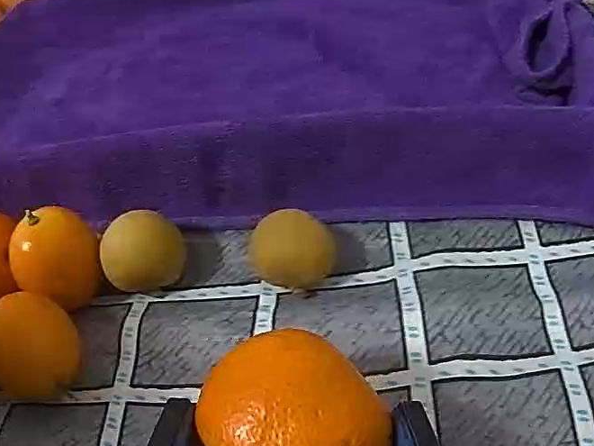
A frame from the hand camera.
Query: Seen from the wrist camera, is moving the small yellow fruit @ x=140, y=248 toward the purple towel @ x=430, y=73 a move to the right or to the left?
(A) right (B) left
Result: A
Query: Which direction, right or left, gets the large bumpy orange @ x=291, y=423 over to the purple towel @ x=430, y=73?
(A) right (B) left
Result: A
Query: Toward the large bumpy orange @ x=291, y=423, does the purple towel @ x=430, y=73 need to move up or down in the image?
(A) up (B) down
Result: B
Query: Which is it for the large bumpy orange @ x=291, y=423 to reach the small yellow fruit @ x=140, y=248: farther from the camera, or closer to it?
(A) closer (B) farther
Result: B
